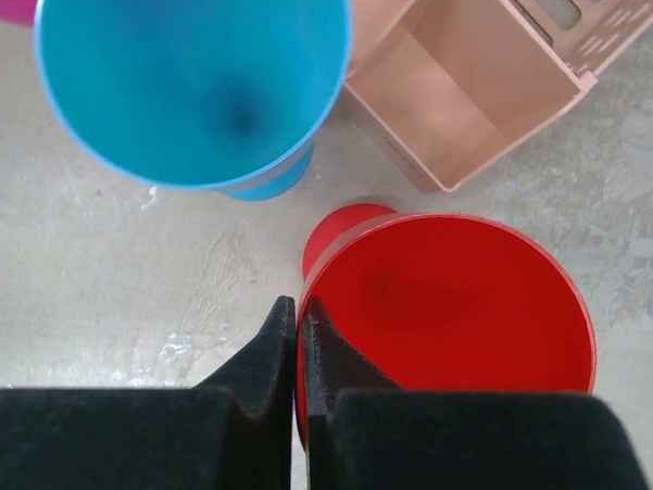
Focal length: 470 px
- distance camera the spot at (286, 104)
- ~212 mm.
- What depth does the camera see the spot at (84, 64) at?
- ~139 mm.
- The spot at (389, 322) closer than the spot at (250, 105)? Return a boolean.
- True
- Depth estimate for the spot at (399, 55), please.
- ~289 mm.
